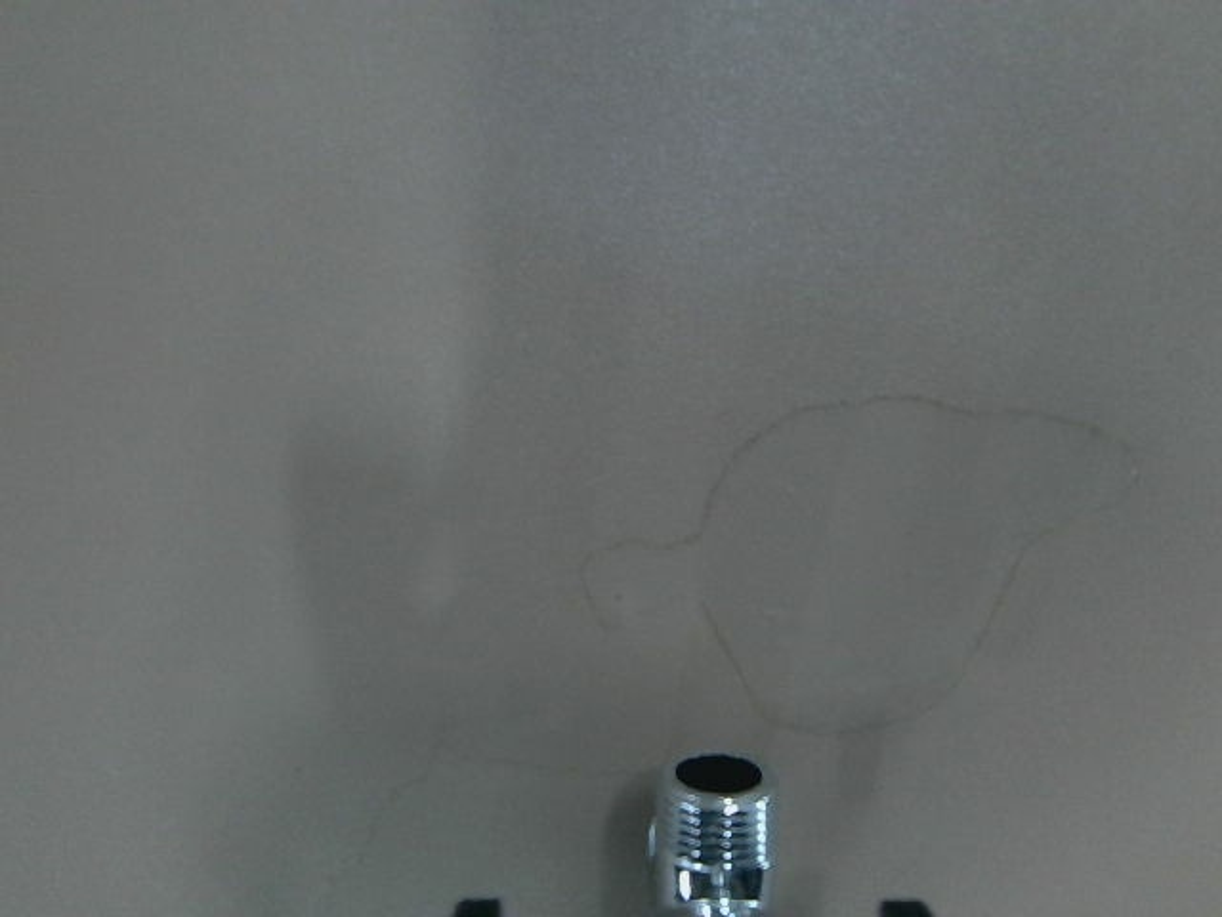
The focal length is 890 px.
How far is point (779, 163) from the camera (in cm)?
16.3
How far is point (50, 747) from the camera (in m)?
0.18
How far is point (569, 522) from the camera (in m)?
0.17
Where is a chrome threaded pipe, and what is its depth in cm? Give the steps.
Position in the image: (711, 841)
Opposite edges: (650, 832), (770, 837)
Span in pixels = √((770 − 650)² + (837 − 832)²) = 120 px
Real span ≈ 2.0 cm
Distance from the camera = focal length × real span / span in pixels = 890 × 2.0 / 120 = 14.8 cm
